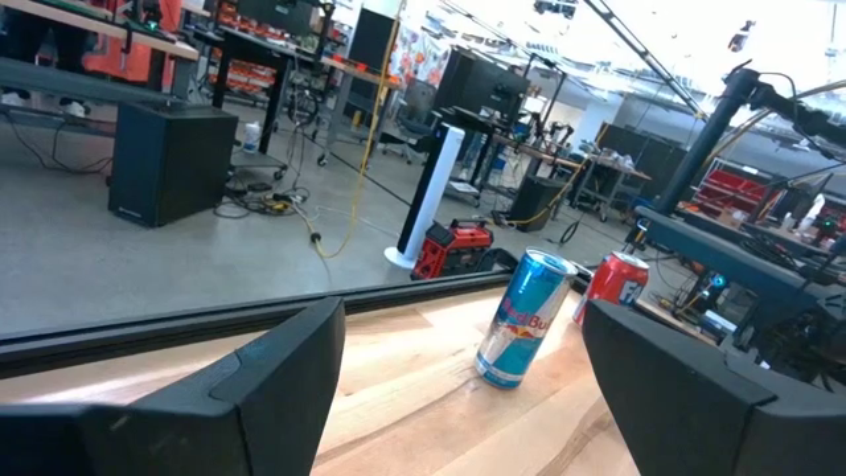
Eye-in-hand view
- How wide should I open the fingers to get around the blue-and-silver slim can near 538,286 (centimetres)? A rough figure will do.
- 5 centimeters
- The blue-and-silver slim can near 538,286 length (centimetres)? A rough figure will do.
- 14 centimeters
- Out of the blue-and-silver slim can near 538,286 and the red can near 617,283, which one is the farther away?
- The red can
